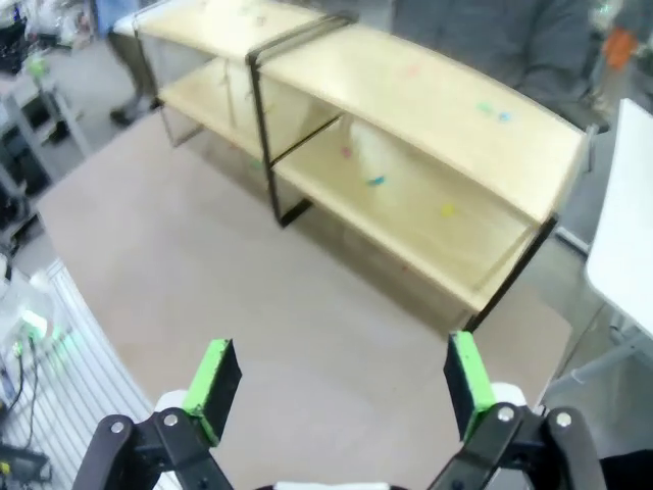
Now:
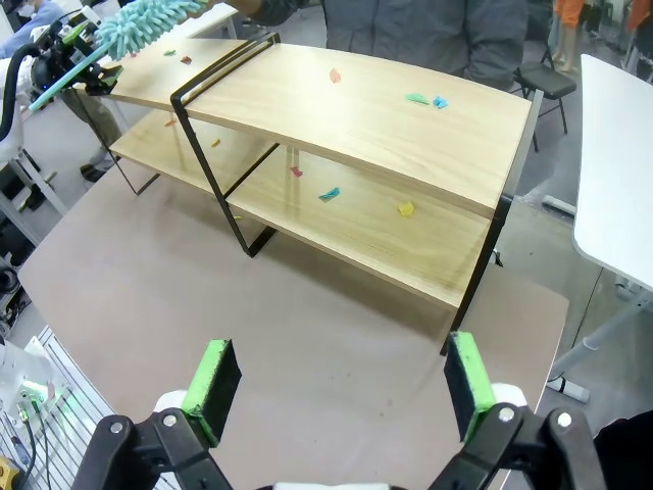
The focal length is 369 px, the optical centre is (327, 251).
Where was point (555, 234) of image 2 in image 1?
[562, 266]
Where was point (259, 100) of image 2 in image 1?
[333, 78]
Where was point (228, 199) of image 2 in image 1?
[273, 166]
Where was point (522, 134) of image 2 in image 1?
[573, 159]
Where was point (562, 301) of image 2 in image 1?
[567, 327]
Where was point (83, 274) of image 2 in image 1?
[105, 214]
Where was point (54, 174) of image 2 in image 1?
[82, 113]
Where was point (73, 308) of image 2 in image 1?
[91, 246]
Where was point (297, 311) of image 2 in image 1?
[318, 288]
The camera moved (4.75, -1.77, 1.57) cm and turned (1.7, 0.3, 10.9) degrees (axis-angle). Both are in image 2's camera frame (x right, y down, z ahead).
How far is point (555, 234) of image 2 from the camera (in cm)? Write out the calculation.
In image 1: (562, 266)
Lens distortion: too large to triangulate
Depth by eye ≈ 159.1 cm
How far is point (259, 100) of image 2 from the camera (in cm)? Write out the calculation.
In image 1: (333, 78)
Lens distortion: too large to triangulate
Depth by eye ≈ 41.6 cm
